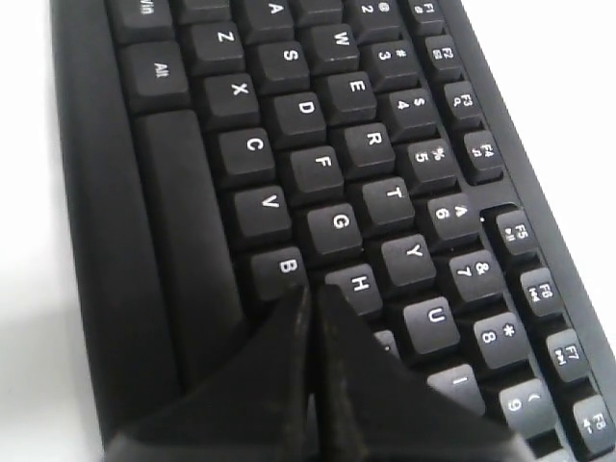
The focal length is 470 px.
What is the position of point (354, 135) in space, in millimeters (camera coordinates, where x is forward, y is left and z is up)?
(150, -15, 24)

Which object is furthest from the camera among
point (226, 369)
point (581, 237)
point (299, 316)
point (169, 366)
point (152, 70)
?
point (581, 237)

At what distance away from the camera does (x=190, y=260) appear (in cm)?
12.7

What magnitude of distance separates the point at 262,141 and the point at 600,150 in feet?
0.49

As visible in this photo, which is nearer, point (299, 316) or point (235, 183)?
point (299, 316)

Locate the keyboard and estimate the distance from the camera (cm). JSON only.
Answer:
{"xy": [327, 166], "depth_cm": 14.4}

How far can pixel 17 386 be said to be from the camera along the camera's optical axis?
126 mm

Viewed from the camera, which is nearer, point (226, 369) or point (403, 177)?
point (226, 369)

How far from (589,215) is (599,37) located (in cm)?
9.4

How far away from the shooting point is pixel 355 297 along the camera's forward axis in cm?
13.3

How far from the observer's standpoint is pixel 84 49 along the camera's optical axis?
144 mm

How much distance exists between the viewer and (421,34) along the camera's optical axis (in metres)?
0.17

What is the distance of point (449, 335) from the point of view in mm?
135

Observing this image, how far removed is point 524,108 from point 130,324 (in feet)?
0.57

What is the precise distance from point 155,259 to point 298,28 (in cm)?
9.0

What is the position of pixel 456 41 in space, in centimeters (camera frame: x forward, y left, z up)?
(17.4, -5.4, 6.2)

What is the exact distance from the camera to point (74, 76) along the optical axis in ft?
0.47

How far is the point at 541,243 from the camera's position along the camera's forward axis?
154 millimetres
